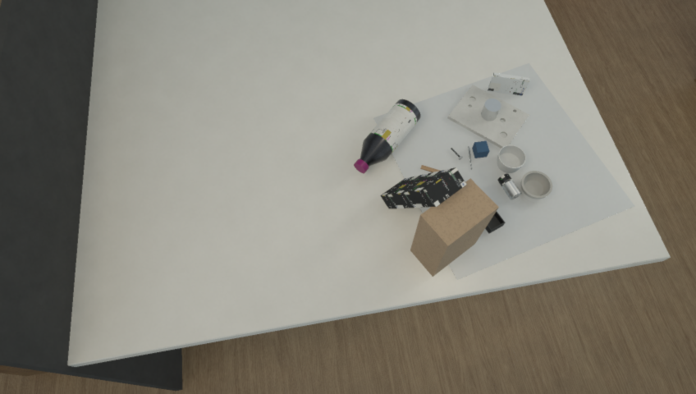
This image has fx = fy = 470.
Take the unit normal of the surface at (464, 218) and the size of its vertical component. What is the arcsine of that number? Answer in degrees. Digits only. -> 90
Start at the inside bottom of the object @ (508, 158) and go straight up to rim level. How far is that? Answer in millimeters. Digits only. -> 26
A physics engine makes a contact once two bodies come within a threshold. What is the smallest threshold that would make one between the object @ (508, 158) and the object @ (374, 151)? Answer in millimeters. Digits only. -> 184
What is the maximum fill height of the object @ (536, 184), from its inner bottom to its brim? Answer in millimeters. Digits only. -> 19
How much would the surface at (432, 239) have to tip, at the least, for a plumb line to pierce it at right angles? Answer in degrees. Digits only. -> 90
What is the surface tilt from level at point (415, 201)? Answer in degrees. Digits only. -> 90
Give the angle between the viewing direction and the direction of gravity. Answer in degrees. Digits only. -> 25
